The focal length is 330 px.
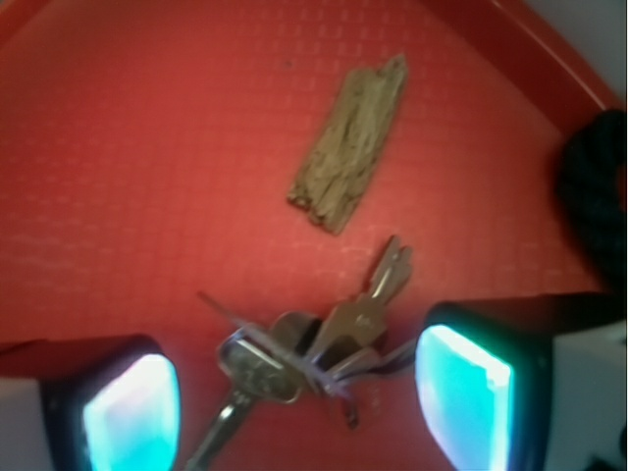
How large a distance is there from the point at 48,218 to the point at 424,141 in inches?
5.65

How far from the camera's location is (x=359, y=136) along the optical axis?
0.318 feet

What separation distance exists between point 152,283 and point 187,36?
0.100 m

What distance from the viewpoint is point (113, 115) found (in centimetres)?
12.5

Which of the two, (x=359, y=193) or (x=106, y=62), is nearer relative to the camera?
(x=359, y=193)

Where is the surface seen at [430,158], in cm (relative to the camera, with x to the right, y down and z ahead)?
(4.5, -2.8, 11.0)

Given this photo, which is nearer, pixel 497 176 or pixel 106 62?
pixel 497 176

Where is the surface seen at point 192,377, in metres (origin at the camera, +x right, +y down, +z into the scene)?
(-0.035, 0.045, 0.104)

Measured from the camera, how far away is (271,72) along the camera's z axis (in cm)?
12.1

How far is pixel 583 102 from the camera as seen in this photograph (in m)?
0.100

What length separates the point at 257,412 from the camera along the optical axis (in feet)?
0.331

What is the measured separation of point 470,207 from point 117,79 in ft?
0.474

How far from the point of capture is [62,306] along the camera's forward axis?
0.113m

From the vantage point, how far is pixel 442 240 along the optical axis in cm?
10.5

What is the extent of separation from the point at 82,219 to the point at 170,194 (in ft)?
0.118

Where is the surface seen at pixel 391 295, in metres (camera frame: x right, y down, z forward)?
(0.029, 0.018, 0.102)

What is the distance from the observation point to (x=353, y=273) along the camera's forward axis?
4.14 inches

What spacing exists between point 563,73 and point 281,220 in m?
0.110

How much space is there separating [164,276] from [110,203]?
3.6cm

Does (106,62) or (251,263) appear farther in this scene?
(106,62)

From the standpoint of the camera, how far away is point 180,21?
13.0cm
